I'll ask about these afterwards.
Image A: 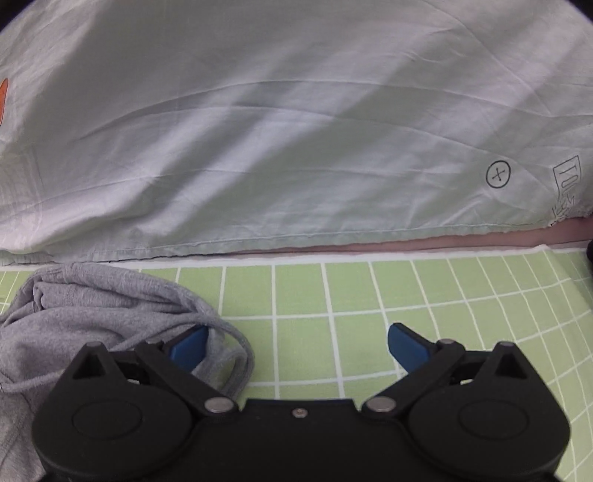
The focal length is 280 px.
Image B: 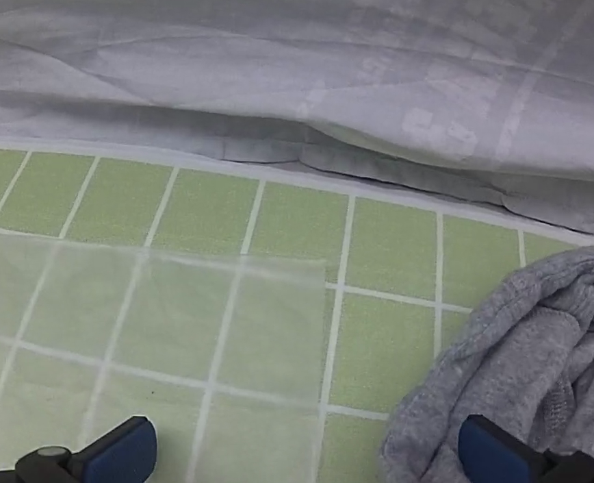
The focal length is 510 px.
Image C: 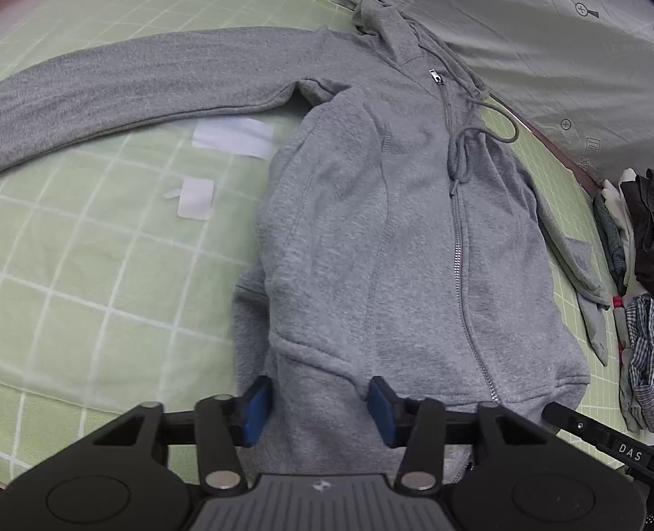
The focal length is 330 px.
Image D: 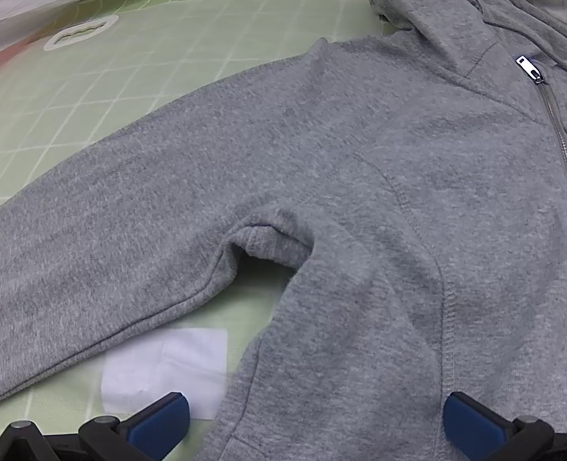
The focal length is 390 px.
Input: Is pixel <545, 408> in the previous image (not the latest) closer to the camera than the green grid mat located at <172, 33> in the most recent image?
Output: yes
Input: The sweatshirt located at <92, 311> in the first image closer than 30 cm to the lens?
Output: yes
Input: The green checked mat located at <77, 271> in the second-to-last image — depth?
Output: approx. 14.3 cm
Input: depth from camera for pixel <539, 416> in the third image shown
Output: approx. 21.0 cm
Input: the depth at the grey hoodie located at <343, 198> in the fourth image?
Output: approx. 18.1 cm
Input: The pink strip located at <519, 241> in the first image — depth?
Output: approx. 23.4 cm
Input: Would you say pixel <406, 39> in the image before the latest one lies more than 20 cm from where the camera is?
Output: yes
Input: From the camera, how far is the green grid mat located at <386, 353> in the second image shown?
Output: approx. 17.5 cm
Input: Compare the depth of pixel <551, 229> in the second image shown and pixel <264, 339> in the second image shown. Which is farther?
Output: pixel <551, 229> in the second image shown
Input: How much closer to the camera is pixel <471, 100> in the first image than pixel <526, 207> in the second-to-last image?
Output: 20.2 cm
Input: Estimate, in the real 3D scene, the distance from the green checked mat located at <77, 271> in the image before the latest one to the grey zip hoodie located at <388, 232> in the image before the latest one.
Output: approx. 19.2 cm
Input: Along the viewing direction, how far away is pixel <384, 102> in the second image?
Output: approx. 20.1 cm
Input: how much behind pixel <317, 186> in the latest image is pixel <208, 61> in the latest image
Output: approx. 9.5 cm
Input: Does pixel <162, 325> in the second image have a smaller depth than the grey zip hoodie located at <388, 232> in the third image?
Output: yes
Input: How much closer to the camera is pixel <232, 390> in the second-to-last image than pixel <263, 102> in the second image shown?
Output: 5.0 cm
